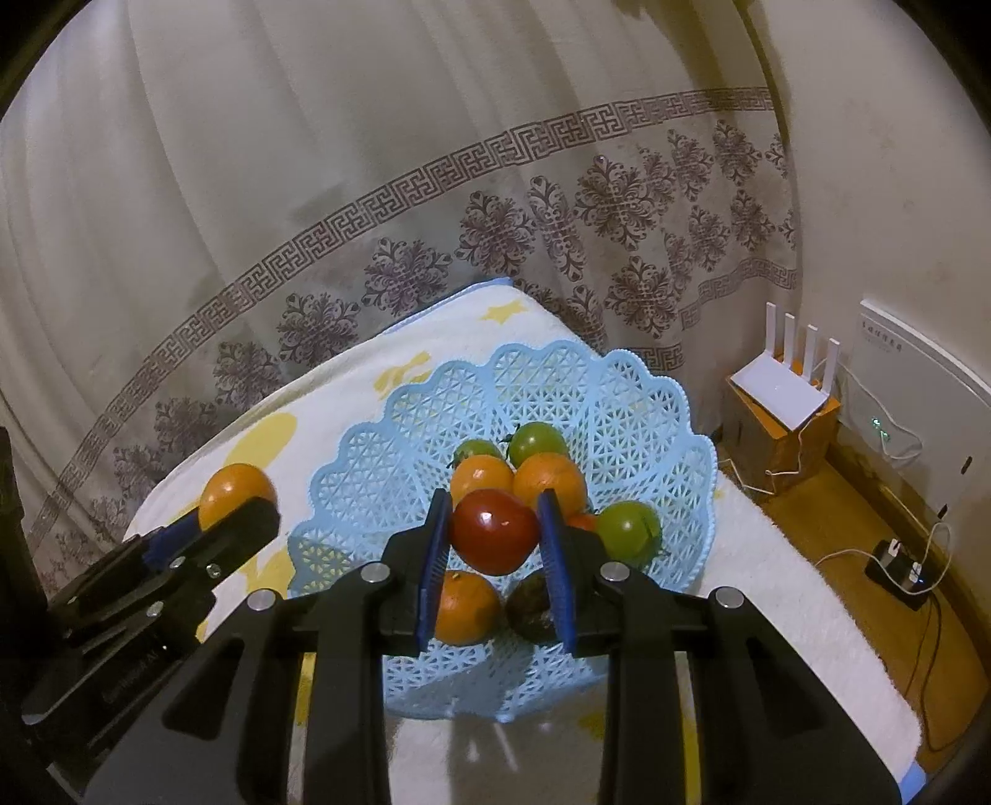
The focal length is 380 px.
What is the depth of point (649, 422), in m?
0.184
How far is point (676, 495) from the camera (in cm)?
15.0
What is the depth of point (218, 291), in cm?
44.6
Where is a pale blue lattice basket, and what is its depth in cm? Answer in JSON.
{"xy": [624, 423], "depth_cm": 20.1}
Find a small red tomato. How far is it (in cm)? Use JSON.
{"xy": [493, 532], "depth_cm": 10.9}
